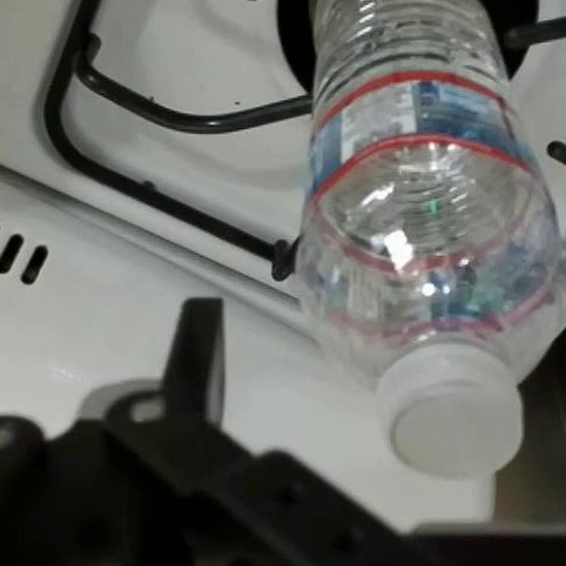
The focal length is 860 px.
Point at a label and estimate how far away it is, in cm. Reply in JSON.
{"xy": [424, 106], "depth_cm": 21.2}
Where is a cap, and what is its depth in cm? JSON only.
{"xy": [450, 388], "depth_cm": 16.3}
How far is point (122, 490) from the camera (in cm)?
11.1
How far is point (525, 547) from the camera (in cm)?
9.4
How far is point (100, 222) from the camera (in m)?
0.38
